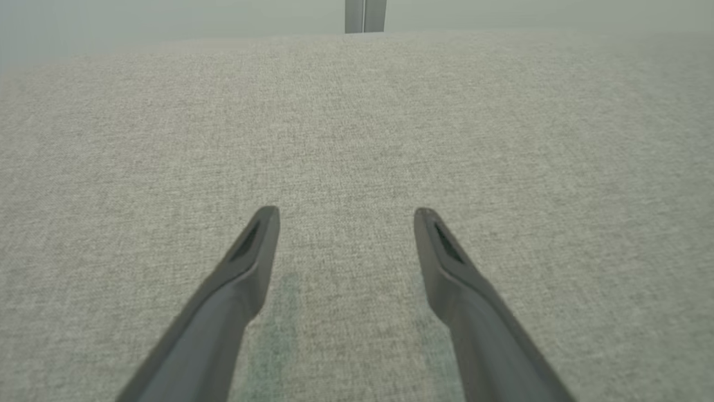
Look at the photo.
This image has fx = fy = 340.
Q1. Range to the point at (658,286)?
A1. 12.7 cm

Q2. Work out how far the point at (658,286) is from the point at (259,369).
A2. 14.5 cm

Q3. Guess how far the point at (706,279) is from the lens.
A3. 13.0 cm

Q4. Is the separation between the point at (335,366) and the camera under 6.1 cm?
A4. no

